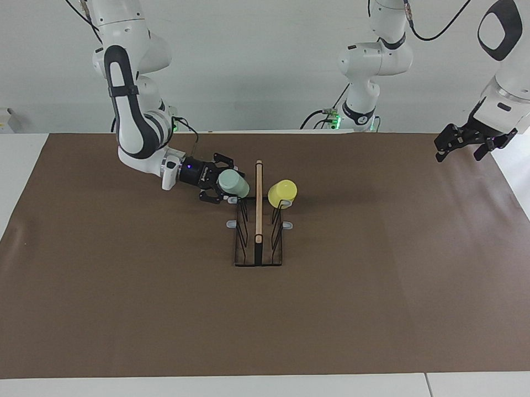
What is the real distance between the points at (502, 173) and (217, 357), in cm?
110.4
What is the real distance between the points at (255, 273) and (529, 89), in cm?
70.2
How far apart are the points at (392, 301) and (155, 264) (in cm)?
64.7
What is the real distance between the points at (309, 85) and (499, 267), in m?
1.25
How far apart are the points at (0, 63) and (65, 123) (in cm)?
40.2
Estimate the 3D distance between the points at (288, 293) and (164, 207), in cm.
46.2
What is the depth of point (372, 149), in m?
1.21
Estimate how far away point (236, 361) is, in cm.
80.3
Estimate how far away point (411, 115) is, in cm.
203.1
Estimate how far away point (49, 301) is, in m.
0.88
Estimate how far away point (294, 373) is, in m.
0.79
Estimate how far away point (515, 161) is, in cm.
120.2
